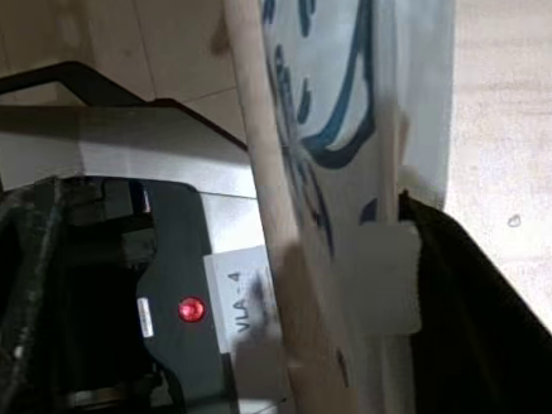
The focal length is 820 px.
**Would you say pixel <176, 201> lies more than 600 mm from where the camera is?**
yes

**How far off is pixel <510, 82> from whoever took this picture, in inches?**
Maybe 12.7 in.

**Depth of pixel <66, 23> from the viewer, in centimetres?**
118.9 cm, roughly.

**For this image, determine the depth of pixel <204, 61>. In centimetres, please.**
Somewhere near 114.8 cm.

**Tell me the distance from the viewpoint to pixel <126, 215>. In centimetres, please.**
I'd estimate 92.5 cm.

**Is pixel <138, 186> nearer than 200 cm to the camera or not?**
yes

